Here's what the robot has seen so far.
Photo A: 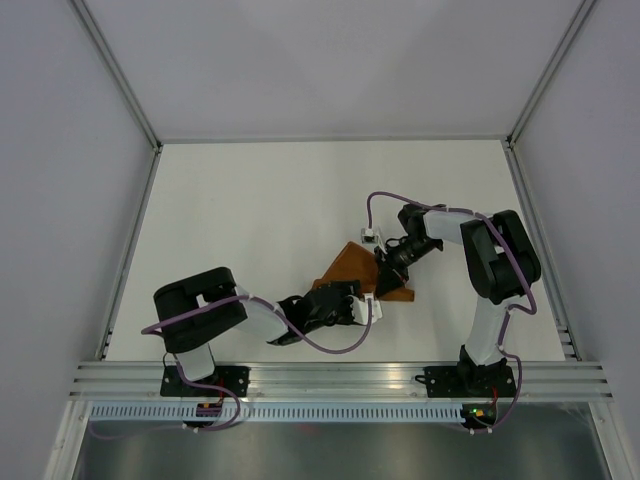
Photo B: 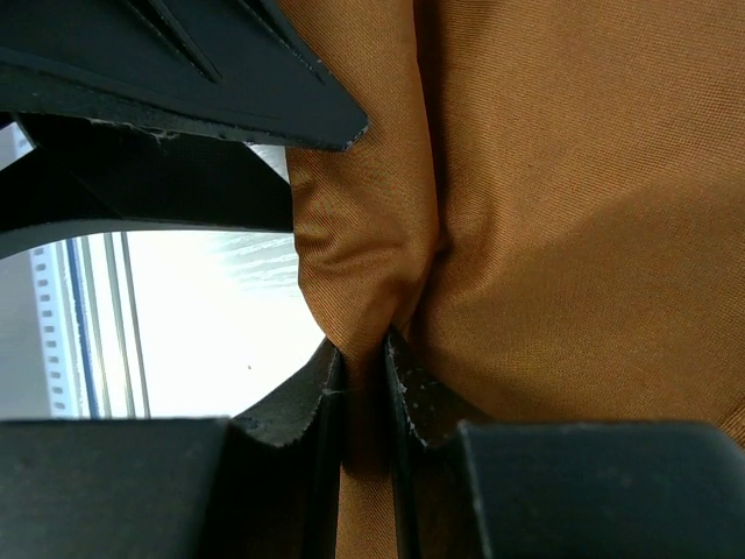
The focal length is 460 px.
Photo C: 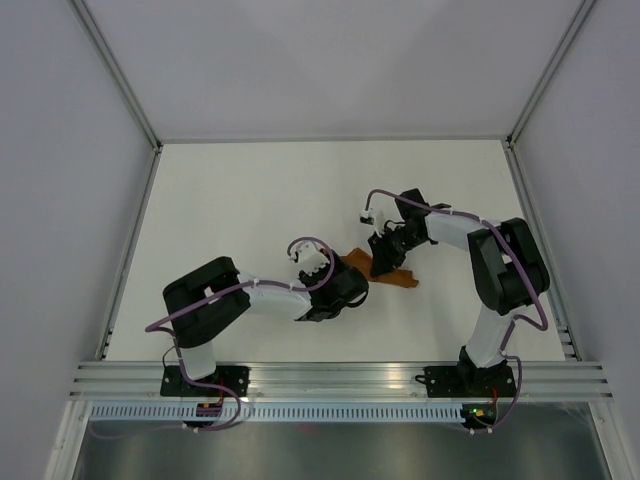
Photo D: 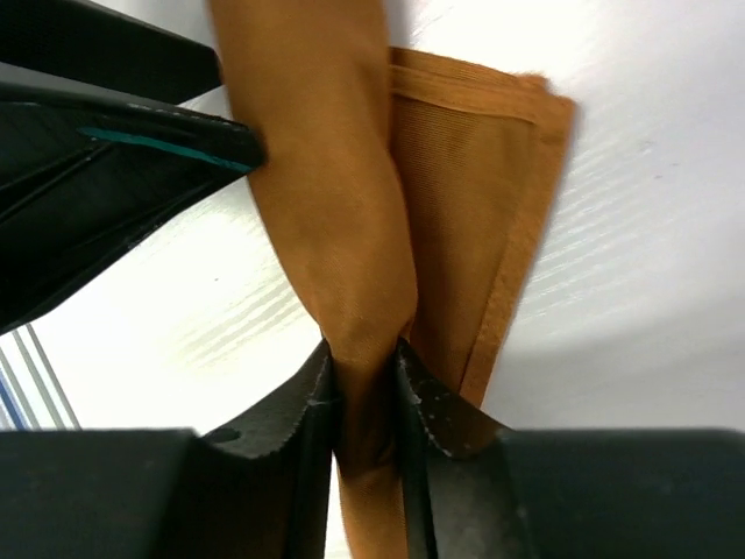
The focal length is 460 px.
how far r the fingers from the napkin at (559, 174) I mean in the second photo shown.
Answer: 7.7 centimeters.
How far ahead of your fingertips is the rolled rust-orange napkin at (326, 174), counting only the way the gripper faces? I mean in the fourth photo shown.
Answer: 2.1 centimeters.
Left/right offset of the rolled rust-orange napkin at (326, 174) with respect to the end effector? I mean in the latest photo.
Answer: 1.0 centimeters left.
